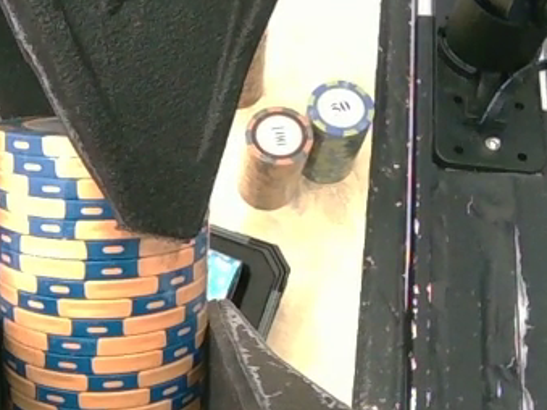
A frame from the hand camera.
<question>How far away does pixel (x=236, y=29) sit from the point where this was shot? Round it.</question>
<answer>Close to 10 centimeters.</answer>
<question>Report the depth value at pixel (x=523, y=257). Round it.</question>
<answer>The camera is 46 centimeters from pixel (x=523, y=257).</answer>
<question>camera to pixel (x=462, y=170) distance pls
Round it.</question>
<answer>I'd estimate 49 centimeters.</answer>
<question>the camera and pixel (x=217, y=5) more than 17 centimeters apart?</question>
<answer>Nope.</answer>
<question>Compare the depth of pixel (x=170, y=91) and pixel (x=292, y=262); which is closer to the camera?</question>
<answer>Pretty sure it's pixel (x=170, y=91).</answer>
